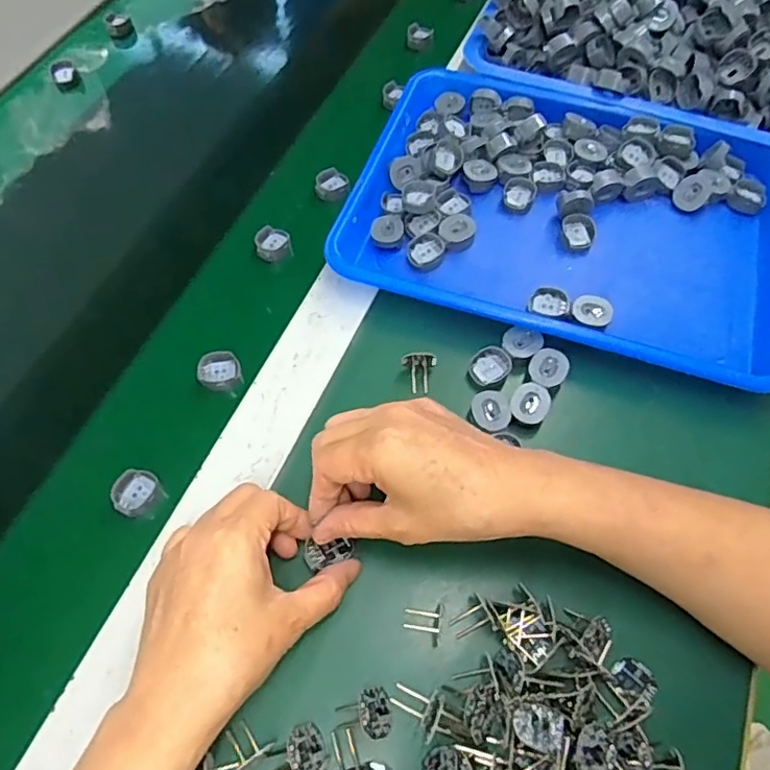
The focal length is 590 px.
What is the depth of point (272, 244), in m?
0.48
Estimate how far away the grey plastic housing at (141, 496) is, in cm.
39.0
